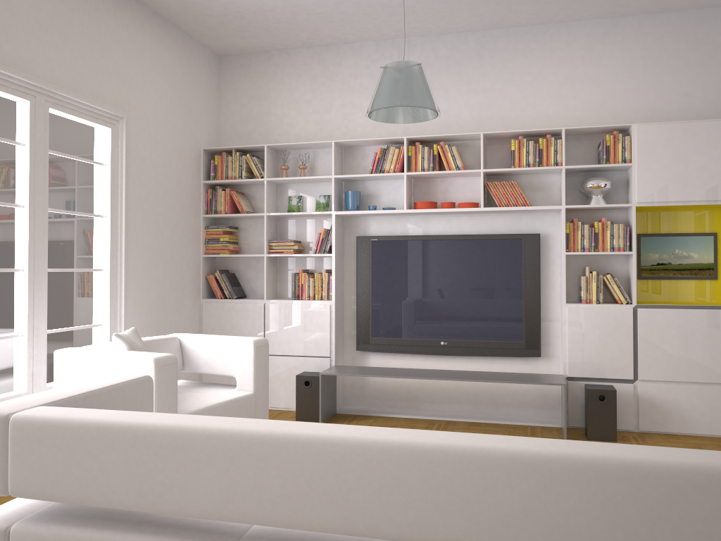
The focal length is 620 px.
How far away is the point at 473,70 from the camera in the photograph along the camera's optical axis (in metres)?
5.76

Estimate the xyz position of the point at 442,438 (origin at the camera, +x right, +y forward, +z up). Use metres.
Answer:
(0.22, 1.64, -0.48)

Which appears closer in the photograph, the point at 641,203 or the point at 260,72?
the point at 641,203

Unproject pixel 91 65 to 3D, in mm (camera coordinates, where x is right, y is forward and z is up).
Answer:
(-1952, 4525, 1393)

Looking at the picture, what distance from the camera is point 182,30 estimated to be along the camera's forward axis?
225 inches

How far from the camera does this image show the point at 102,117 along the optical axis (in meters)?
4.64

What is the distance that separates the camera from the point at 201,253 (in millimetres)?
6033

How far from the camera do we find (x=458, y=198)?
5.69 m

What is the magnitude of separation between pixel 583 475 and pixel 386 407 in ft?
14.5

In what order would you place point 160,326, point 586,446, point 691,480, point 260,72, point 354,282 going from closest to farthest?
point 691,480, point 586,446, point 160,326, point 354,282, point 260,72

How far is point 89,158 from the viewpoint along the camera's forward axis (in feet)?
15.0

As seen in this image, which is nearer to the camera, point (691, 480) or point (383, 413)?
point (691, 480)

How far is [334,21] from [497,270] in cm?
264

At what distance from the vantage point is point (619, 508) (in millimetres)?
1478

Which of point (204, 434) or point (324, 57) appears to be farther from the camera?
point (324, 57)

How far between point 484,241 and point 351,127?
171 cm

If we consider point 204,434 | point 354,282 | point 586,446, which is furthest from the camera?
point 354,282

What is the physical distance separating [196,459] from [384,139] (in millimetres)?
4217

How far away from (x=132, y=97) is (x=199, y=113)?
1.06 metres

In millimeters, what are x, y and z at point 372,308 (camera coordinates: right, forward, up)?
(114, 5792, -471)

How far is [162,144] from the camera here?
17.8 feet

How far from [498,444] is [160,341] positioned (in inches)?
123

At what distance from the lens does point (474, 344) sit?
18.2ft
